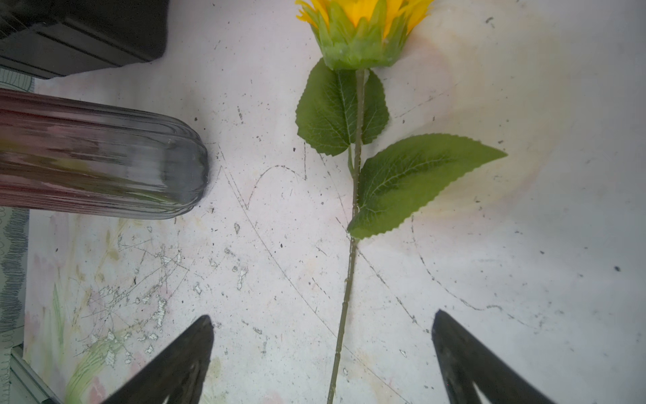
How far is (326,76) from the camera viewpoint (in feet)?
0.579

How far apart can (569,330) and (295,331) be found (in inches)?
7.29

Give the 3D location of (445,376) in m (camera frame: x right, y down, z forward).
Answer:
(0.048, 0.064, 0.087)

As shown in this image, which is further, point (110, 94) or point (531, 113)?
point (110, 94)

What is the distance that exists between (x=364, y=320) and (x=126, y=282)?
34.2cm

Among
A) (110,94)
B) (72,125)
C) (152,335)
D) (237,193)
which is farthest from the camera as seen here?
(110,94)

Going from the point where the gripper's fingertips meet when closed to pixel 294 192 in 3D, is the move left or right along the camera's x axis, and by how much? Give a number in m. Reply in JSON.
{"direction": "left", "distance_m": 0.024}

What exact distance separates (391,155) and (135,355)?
1.334ft

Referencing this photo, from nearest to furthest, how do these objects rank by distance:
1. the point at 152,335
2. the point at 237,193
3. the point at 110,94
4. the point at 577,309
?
the point at 577,309 → the point at 237,193 → the point at 152,335 → the point at 110,94

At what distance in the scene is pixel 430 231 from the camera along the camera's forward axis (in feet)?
0.521

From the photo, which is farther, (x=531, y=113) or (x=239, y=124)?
(x=239, y=124)

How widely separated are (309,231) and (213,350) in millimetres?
173

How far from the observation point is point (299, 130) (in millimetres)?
166

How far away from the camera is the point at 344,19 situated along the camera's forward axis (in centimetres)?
12.4

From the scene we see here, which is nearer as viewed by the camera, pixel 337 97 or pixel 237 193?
pixel 337 97

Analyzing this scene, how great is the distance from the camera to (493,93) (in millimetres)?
145

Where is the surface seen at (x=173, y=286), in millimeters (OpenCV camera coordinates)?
(-179, 101, 276)

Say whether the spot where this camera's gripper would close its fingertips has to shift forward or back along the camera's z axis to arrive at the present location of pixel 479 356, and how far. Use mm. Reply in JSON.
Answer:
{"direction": "back", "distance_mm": 25}

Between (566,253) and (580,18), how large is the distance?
4.93 inches

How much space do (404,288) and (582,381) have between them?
0.099 m

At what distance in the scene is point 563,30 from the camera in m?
0.131

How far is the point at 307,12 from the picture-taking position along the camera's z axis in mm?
142

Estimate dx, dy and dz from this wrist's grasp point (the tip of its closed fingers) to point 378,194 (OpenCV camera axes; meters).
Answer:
(0.037, -0.053, 0.048)

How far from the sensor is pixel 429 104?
16.1 centimetres

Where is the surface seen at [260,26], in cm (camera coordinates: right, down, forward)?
(-6.0, -16.0, 22.6)

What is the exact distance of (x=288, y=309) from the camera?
20.8 centimetres

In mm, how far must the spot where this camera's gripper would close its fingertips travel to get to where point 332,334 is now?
110
